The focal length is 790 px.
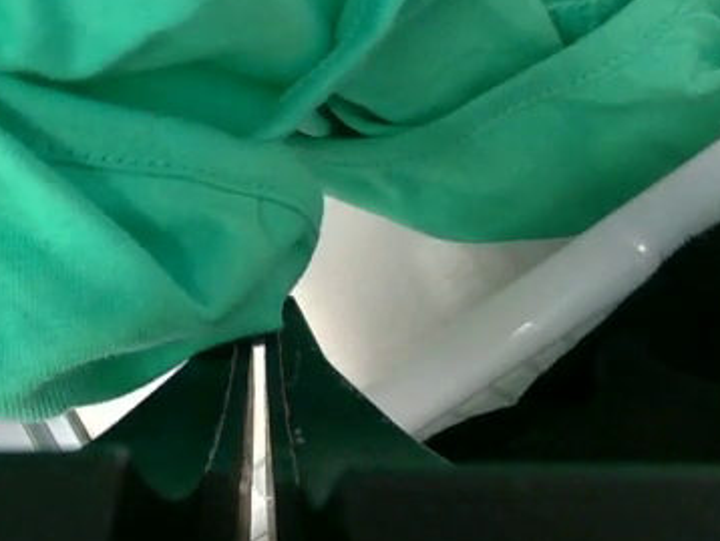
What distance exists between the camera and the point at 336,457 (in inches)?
3.03

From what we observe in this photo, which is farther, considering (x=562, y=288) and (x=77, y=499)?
(x=562, y=288)

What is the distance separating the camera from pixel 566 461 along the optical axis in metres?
0.16

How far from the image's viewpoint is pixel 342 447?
0.08 m

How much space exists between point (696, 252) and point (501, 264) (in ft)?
0.38

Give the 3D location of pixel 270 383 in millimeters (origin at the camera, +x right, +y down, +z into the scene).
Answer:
(-12, 15, 103)

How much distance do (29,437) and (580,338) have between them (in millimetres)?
227

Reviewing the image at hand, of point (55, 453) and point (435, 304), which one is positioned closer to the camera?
point (55, 453)

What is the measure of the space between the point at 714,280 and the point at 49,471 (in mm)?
145

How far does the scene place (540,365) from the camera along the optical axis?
0.578ft

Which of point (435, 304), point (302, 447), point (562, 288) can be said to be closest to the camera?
point (302, 447)

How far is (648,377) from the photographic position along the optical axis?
0.504ft

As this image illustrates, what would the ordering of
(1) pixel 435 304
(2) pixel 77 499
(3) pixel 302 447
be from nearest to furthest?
(2) pixel 77 499 → (3) pixel 302 447 → (1) pixel 435 304

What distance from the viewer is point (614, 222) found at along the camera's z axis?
6.68 inches

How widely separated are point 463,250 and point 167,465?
0.21 metres

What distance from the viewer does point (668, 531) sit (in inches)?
1.36

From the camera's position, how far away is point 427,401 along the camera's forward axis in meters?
0.17

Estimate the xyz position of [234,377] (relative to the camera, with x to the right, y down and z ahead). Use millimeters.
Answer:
(-17, 14, 103)

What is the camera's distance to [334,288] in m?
0.28

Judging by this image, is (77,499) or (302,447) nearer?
(77,499)

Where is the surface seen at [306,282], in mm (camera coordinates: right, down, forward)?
(-20, 4, 287)

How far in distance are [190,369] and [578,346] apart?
0.10m

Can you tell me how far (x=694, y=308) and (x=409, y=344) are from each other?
0.13 m
